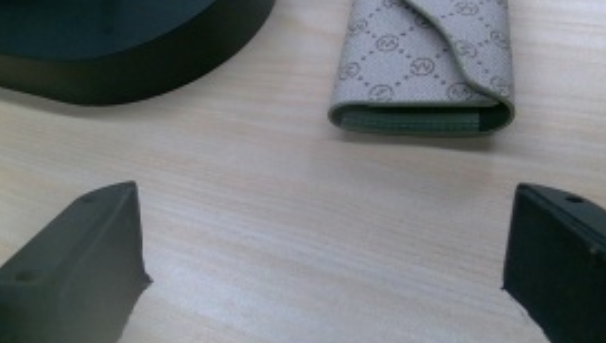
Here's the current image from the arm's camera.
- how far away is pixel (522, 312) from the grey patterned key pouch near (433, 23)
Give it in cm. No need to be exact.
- 11 centimeters
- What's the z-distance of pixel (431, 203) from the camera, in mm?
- 170 millimeters
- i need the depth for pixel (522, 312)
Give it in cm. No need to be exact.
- 14 centimeters
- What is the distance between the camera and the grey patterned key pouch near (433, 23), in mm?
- 183 millimeters
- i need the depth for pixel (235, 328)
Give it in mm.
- 155 millimeters
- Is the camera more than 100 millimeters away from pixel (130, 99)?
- Yes
